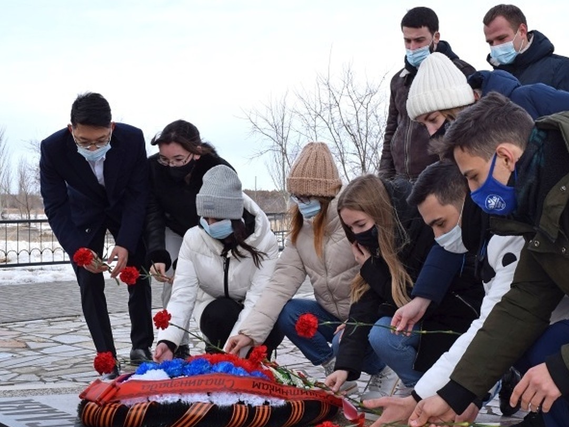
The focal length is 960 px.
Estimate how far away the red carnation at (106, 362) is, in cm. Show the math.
Opposite edges: (102, 352), (102, 375)
Real span ~ 10.4 cm
Span in the image = 375 - 352 = 23 px
Depth = focal length * real span / span in the image = 960 * 10.4 / 23 = 434.1 cm
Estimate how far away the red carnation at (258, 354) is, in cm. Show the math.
Opposite edges: (247, 358), (266, 358)
Real span ~ 8.4 cm
Span in the image = 266 - 247 = 19 px
Depth = focal length * real span / span in the image = 960 * 8.4 / 19 = 424.4 cm
